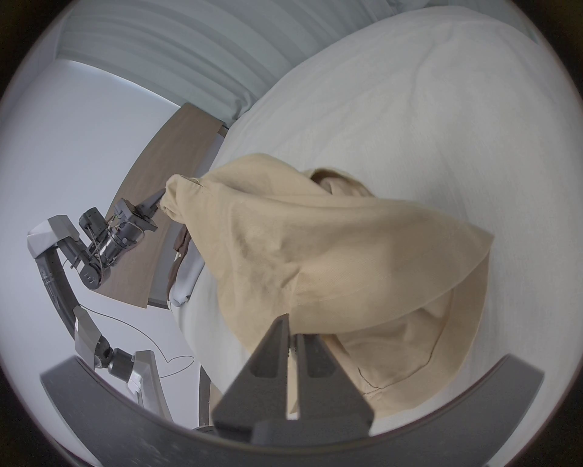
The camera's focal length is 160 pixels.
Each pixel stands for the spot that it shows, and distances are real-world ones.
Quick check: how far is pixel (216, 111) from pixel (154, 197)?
roughly 1216 mm
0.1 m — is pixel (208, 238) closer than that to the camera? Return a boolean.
false
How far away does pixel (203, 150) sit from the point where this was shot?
roughly 1025 mm
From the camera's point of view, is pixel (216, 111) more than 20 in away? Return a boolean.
true
